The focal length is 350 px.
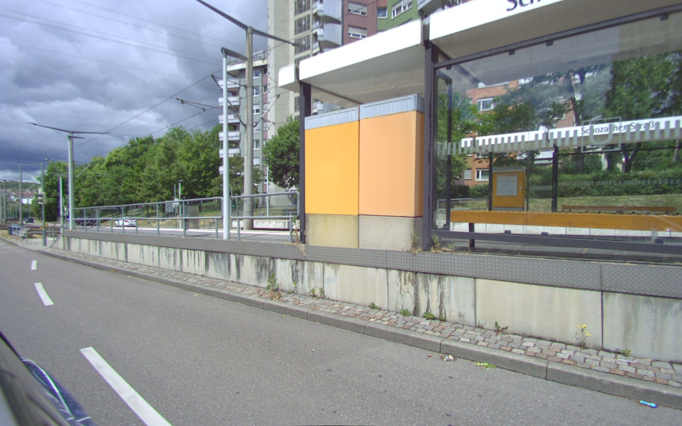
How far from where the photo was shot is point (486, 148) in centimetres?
409

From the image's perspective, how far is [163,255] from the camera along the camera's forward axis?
9.25 meters

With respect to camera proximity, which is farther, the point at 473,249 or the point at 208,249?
the point at 208,249

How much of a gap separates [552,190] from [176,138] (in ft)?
242

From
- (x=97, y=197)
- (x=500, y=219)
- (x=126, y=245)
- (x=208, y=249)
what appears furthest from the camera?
(x=97, y=197)

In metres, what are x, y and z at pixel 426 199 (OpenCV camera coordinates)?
(1.17, -0.16, 4.60)

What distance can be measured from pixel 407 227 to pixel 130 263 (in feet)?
29.6

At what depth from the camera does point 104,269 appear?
10.3 m

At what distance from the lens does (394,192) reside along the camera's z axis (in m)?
4.78

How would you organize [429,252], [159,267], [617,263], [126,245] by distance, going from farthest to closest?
1. [126,245]
2. [159,267]
3. [429,252]
4. [617,263]

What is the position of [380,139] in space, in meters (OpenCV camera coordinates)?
(0.61, -0.97, 4.88)

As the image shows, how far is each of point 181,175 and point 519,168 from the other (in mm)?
47434

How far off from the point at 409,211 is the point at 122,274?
800 centimetres

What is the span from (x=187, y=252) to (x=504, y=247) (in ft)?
22.9

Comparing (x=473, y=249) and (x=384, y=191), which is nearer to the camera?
(x=473, y=249)

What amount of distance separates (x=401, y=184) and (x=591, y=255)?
2.21m

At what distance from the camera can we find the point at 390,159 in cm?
481

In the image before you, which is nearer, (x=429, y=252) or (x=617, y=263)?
(x=617, y=263)

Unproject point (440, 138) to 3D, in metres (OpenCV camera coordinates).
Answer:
(1.35, -0.91, 4.55)

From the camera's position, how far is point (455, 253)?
4.24 metres

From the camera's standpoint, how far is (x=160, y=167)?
5069cm

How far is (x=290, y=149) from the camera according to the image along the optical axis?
32.2m

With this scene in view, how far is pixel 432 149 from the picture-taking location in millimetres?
4539
